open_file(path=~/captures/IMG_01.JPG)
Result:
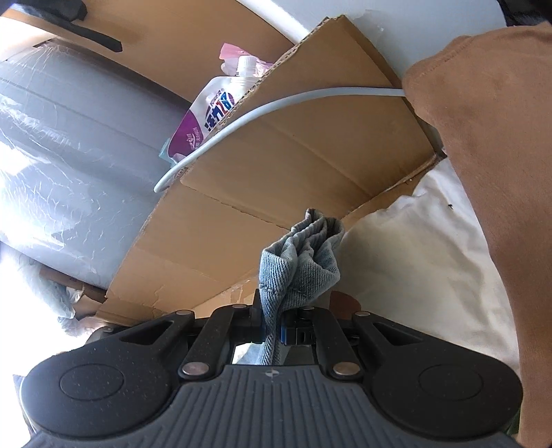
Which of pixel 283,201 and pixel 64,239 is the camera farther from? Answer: Pixel 64,239 is the farther one.
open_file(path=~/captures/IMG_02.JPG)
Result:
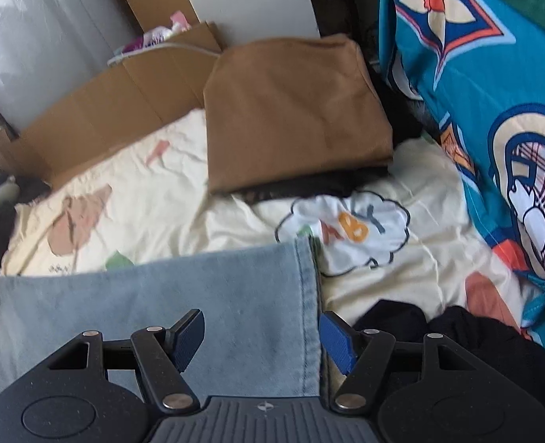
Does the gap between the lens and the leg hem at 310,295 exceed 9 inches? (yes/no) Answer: Yes.
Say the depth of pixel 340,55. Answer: About 17.6 inches from the camera.
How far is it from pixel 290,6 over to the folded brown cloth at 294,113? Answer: Looks like 13.2 inches.
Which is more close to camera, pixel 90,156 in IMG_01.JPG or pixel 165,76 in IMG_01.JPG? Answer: Pretty sure it's pixel 90,156 in IMG_01.JPG.
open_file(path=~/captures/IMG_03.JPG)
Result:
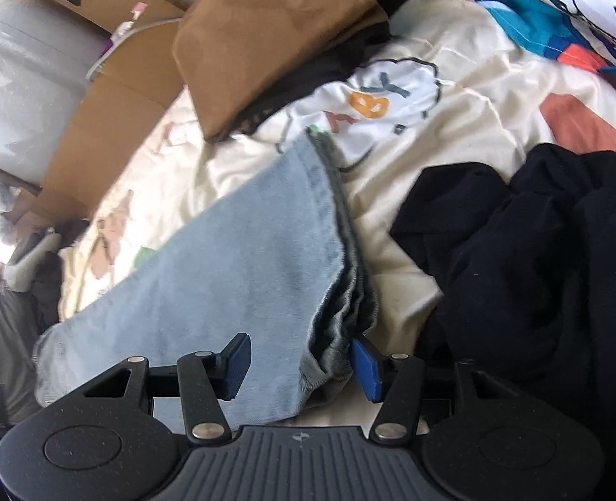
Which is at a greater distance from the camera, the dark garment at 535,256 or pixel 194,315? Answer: Pixel 194,315, it's more distant.
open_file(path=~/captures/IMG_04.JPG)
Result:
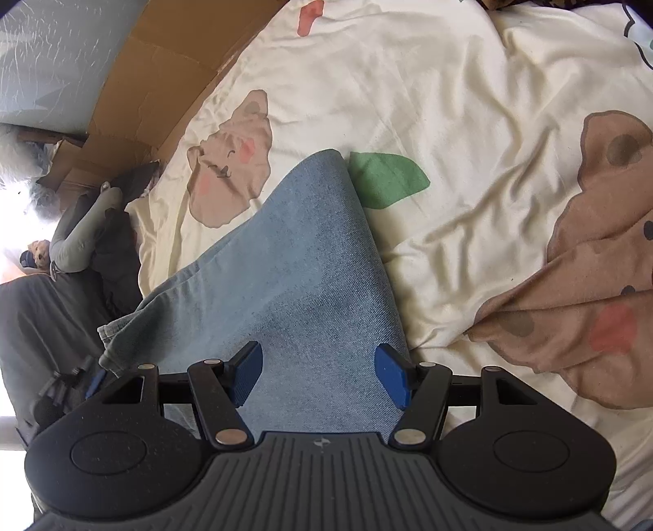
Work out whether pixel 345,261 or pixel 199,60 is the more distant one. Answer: The farther one is pixel 199,60.
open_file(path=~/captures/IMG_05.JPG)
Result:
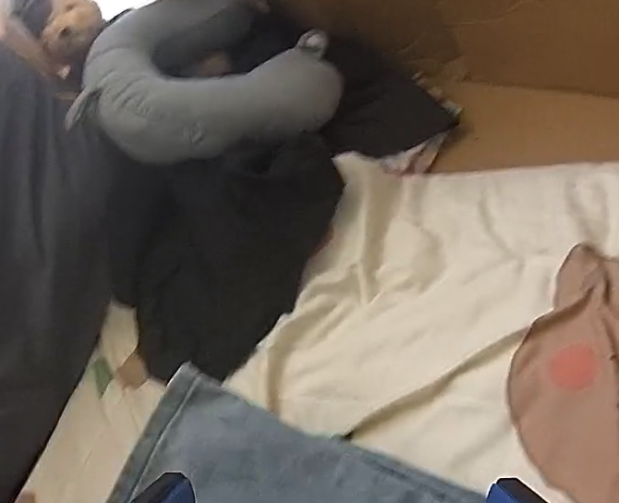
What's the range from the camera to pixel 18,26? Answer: 29.2 inches.
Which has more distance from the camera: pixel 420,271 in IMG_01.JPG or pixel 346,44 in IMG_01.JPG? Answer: Pixel 420,271 in IMG_01.JPG is deeper.
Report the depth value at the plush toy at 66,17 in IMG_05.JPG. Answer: Close to 29.6 inches.
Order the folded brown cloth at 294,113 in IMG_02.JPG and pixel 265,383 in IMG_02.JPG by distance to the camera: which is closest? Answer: That would be pixel 265,383 in IMG_02.JPG.
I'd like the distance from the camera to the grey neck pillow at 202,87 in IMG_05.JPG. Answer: The grey neck pillow at 202,87 in IMG_05.JPG sits about 26.2 inches away.
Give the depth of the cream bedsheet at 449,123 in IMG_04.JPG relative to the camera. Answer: The cream bedsheet at 449,123 in IMG_04.JPG sits about 7.4 inches away.
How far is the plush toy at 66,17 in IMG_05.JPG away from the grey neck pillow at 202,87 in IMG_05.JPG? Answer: Roughly 9.3 inches in a straight line.
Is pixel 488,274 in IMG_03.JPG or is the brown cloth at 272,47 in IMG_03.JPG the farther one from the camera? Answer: The brown cloth at 272,47 in IMG_03.JPG is the farther one.
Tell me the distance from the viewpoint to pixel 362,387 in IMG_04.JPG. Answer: Around 8.3 inches.
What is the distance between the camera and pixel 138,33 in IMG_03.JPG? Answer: I'd say 17.5 inches.
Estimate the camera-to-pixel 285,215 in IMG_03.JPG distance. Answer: It's about 10.1 inches away.
